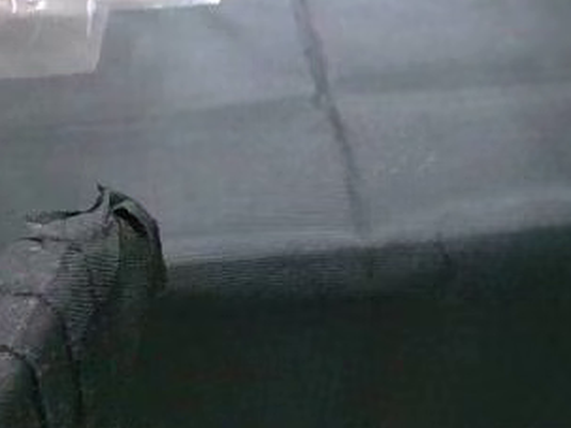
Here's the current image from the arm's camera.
(1) Relative to the point at (532, 321), how far back does the point at (42, 14) sit? Report lengths in inches.
Solution: 3.5 inches
(2) What's the depth of the point at (396, 172) in this frame? Report lengths in inches.
Solution: 9.6 inches
(3) camera to the point at (127, 287) distance pls
Report lengths in inches.
Solution: 3.6 inches
